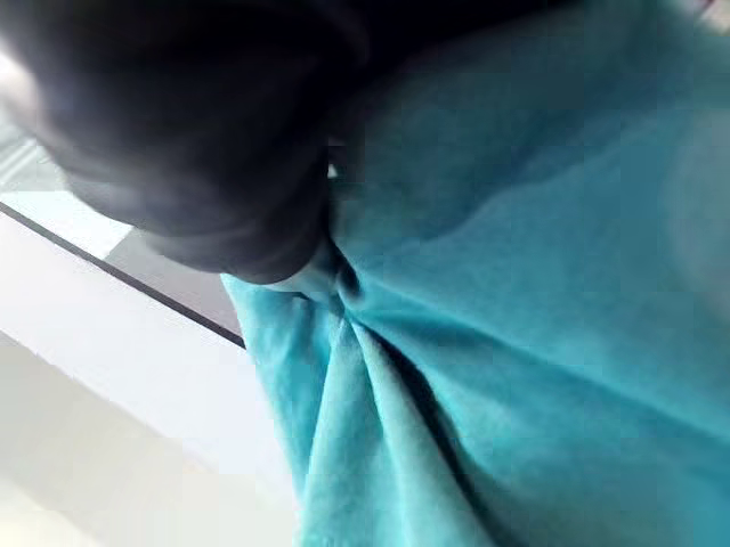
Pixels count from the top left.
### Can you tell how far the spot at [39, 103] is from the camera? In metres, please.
Roughly 0.048 metres from the viewpoint.

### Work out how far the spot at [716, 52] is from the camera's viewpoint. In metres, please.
Roughly 0.080 metres.

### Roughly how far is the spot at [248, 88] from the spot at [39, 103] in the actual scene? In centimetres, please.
The distance is about 2.8 centimetres.

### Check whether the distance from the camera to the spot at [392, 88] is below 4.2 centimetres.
No

